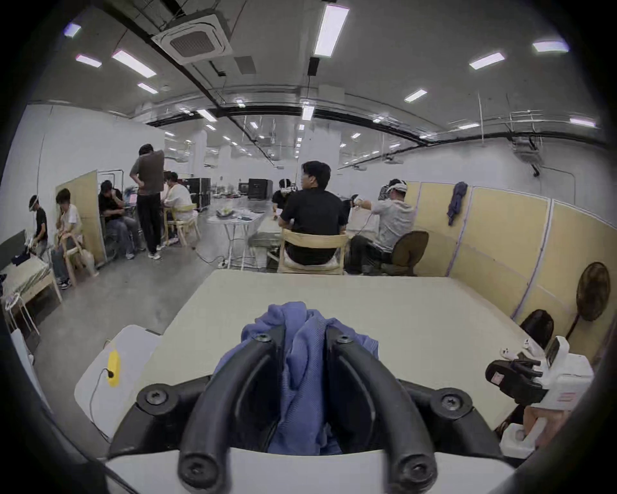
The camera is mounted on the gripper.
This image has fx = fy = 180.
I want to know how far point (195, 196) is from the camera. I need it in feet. 17.3 feet
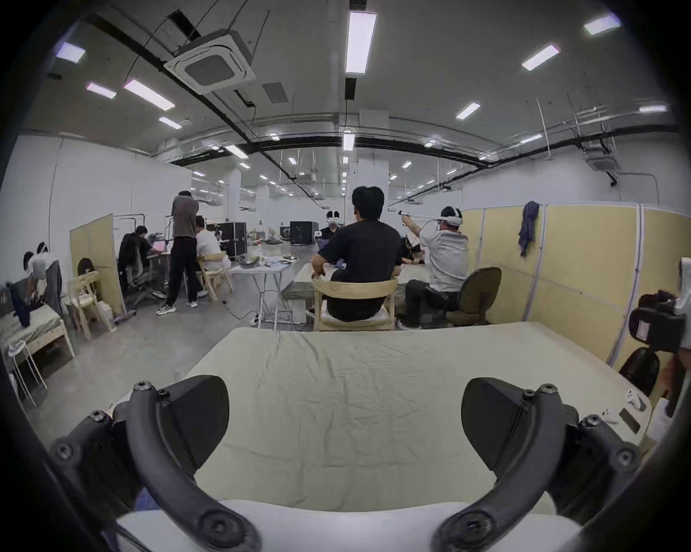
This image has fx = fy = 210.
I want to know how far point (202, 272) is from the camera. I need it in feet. 8.4 feet
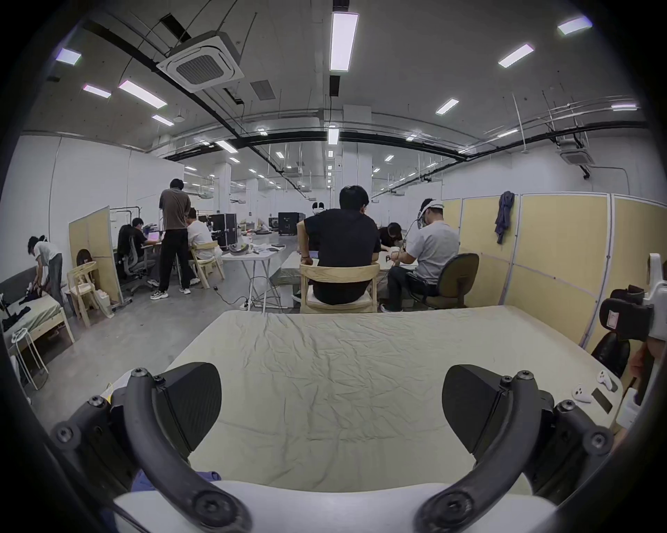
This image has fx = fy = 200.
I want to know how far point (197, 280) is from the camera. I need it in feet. 9.0 feet
